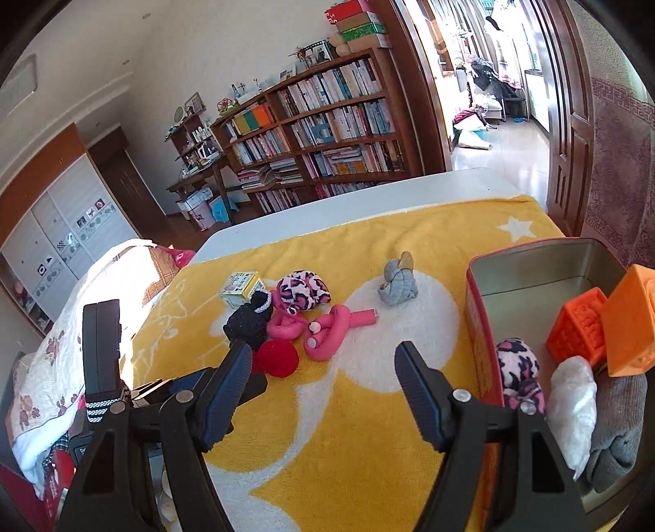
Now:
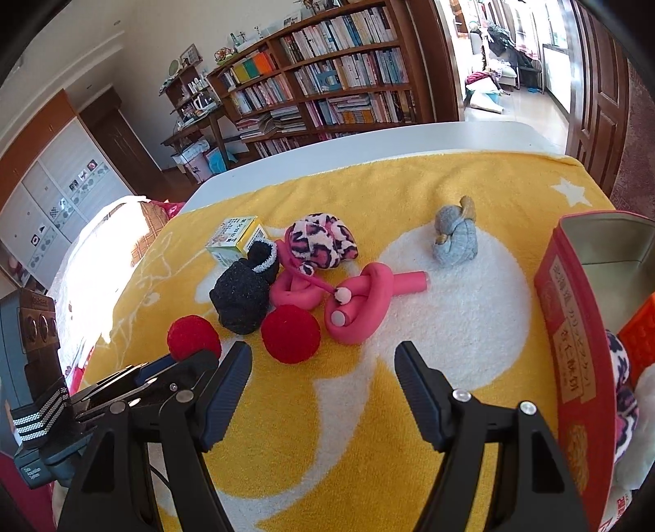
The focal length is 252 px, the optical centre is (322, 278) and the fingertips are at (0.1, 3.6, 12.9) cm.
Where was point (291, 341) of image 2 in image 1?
[280, 360]
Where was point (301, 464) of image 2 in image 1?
[285, 443]
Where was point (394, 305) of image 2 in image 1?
[353, 333]
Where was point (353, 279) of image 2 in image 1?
[322, 316]
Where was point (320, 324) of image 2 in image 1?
[299, 348]
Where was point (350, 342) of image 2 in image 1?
[320, 359]
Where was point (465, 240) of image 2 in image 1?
[402, 284]
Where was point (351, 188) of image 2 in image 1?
[330, 246]
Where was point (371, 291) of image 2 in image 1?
[333, 324]
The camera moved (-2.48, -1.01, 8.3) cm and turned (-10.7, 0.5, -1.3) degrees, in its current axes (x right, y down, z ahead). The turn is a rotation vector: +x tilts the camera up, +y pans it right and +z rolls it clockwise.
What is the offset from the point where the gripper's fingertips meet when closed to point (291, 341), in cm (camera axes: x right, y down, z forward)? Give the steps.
Same point in image 1: (280, 360)
Lens distortion: too large to triangulate
Estimated depth: about 16.0 cm
Right of the camera = (x - centre x) * depth / focal length = (291 - 322) * 16.0 / 252 = -2.0 cm
Down from the camera = (y - centre y) * depth / focal length = (341 - 278) * 16.0 / 252 = 4.0 cm
Offset = (right, down, depth) - fingertips = (-2.0, 4.0, 16.0) - (0.1, 3.6, 12.9) = (-2.1, 0.4, 3.1) cm
Would closing now pinch that exact spot? no
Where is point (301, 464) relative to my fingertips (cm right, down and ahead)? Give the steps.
Same point in image 1: (285, 443)
Lens distortion: noticeable, but triangulation still works here
With the camera's turn undone = (285, 443) rotated by (10.7, -0.5, 1.3) degrees = (283, 382)
Parallax in y = 382 - 464 = -82 px
Pixels from centre = 382 - 278 = 104 px
Depth = (focal length * move down - pixels from centre * move ahead) / parallax = (252 * (-1.01) - 104 * 8.3) / (-82) = (-254.52 - 863.2) / (-82) = -1117.72 / (-82) = 13.6 cm
Right of the camera: about -1.4 cm
Down from the camera: about 12.6 cm
Offset = (right, down, depth) - fingertips = (-1.4, 12.6, 13.6) - (0.1, 3.6, 12.9) = (-1.5, 9.0, 0.7) cm
Would closing now pinch that exact spot? no
